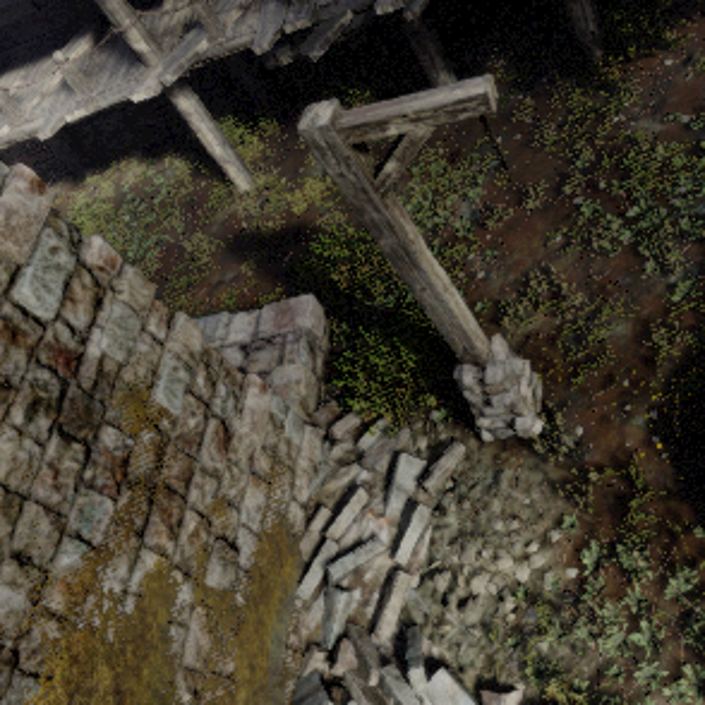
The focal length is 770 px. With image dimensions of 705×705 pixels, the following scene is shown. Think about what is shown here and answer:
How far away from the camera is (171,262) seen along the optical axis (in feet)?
48.3

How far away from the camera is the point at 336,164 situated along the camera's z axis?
6.12m

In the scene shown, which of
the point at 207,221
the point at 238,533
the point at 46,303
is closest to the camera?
the point at 46,303

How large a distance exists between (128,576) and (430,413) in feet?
14.4

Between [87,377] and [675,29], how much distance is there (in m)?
9.63

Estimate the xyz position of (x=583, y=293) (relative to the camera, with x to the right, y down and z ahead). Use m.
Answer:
(3.01, -0.77, 9.60)

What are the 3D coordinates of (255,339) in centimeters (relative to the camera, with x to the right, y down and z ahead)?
(-136, -22, 1137)

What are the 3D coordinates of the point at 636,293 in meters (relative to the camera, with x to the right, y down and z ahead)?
(3.55, -0.74, 9.19)

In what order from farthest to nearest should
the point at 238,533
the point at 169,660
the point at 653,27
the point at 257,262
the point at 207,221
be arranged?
the point at 207,221 > the point at 257,262 > the point at 653,27 > the point at 238,533 > the point at 169,660

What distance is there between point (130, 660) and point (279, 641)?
216 cm

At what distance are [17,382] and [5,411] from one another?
0.25 meters

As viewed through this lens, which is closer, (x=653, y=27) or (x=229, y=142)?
(x=653, y=27)

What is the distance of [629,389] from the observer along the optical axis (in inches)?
340

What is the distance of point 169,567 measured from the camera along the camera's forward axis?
7.22m

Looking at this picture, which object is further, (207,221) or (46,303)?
(207,221)

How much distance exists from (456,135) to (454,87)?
725cm

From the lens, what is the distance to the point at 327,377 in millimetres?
11214

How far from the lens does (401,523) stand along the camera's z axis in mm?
9140

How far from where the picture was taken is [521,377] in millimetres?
8759

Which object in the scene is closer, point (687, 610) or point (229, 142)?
point (687, 610)

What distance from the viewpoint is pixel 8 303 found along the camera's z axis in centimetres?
618

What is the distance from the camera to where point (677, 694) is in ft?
22.7

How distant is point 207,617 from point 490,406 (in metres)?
3.64
